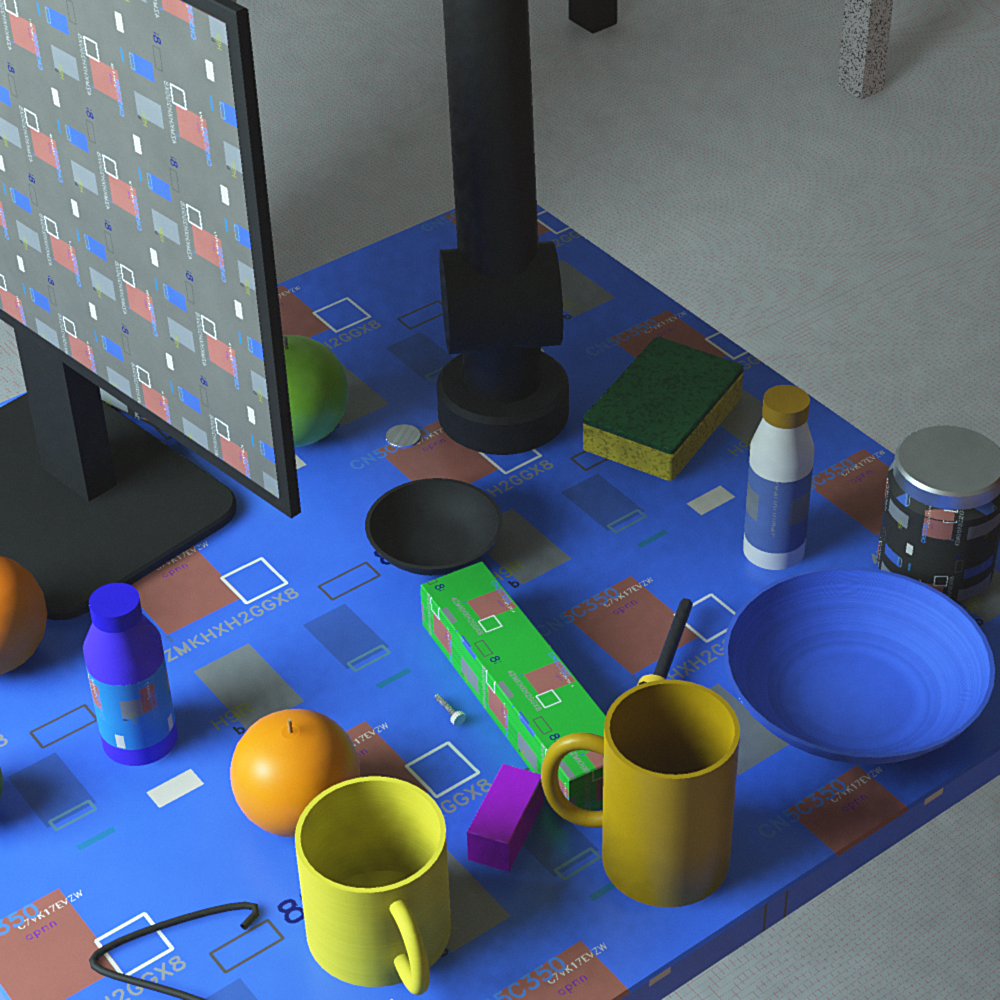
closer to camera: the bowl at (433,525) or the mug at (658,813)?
the mug
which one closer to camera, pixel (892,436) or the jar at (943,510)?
the jar at (943,510)
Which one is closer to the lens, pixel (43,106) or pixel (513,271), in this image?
pixel (43,106)
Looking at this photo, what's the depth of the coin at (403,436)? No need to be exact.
5 feet
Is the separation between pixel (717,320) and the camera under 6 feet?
no
